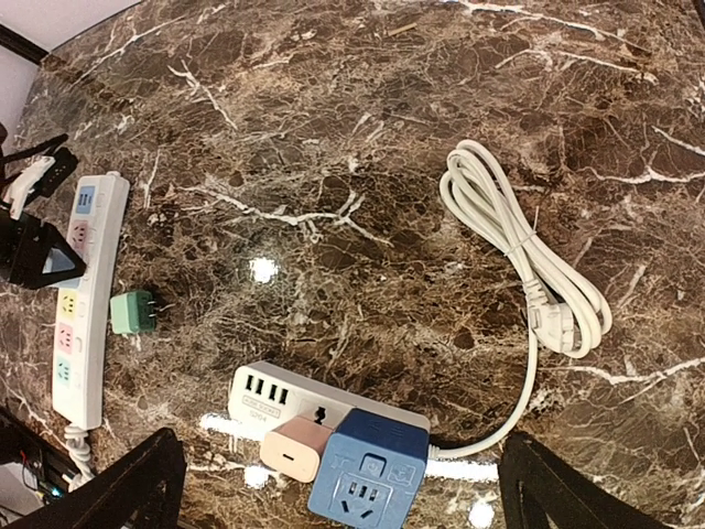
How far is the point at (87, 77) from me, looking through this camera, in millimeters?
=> About 463 mm.
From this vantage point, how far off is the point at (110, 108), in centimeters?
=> About 42.8 cm.
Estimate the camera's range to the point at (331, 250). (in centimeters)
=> About 31.2 cm.
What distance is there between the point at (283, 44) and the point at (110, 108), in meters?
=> About 0.271 m.
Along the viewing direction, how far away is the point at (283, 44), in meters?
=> About 0.353 m.
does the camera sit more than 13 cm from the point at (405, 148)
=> Yes.
